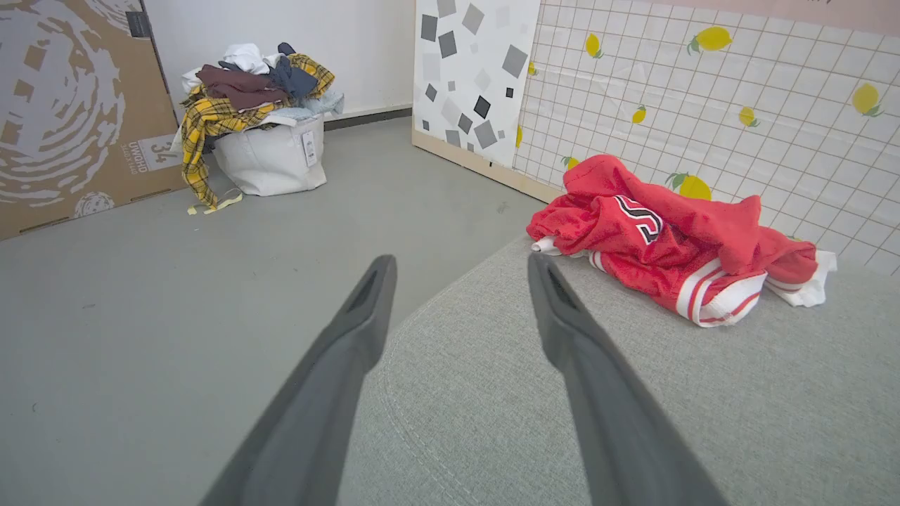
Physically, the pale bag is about thirty-four centimetres in length.
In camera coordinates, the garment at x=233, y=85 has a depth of ninety-six centimetres.
